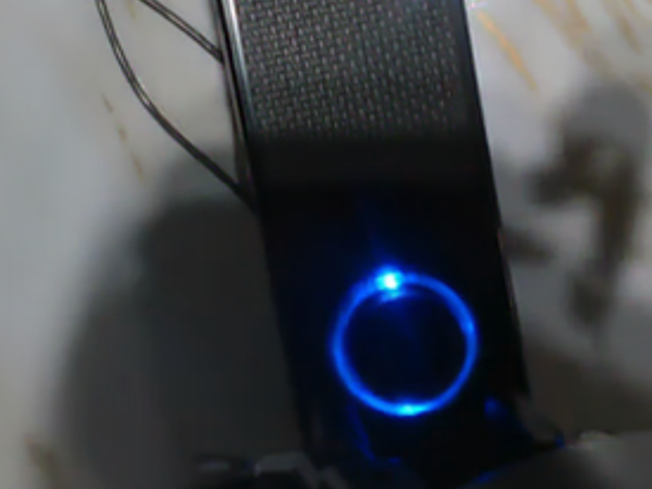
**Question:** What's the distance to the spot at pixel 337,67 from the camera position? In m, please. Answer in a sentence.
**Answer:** The camera sees the spot at pixel 337,67 at a depth of 0.26 meters.

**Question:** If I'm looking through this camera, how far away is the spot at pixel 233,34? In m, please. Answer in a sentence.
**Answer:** The spot at pixel 233,34 sits 0.25 meters from the camera.

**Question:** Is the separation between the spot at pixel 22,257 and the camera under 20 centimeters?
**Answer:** nope

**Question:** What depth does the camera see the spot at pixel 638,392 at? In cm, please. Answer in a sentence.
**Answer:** The estimated depth of the spot at pixel 638,392 from the camera is 33 centimeters.

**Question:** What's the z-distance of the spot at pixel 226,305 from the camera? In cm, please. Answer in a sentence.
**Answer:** The distance between the lens and the spot at pixel 226,305 is 33 centimeters.

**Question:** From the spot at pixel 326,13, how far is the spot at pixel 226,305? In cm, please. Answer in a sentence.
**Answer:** The straight-line distance between the spot at pixel 326,13 and the spot at pixel 226,305 is 11 centimeters.

